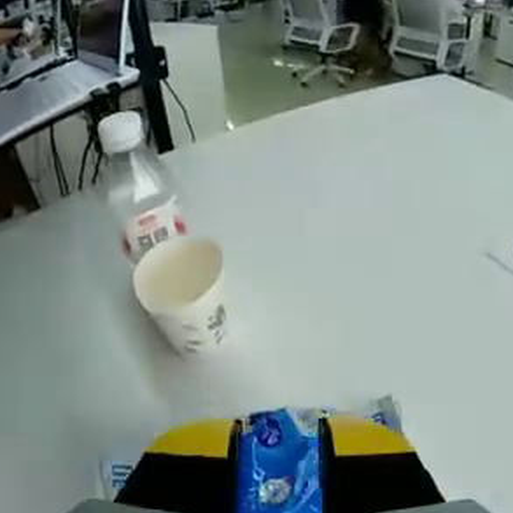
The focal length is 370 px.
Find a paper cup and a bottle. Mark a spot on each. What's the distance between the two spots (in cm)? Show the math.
Paper cup: at (175, 281), depth ~ 27.9 cm
Bottle: at (144, 207), depth ~ 25.8 cm
Offset in the image plane ~ 5.8 cm
Depth offset = 27.9 - 25.8 = 2.1 cm
Total distance = sqrt(offset in the image plane**2 + depth offset**2) = sqrt(5.8**2 + 2.1**2) = 6.2 cm
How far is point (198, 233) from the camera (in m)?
0.41
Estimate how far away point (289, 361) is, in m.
0.29
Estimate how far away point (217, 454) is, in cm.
8.3
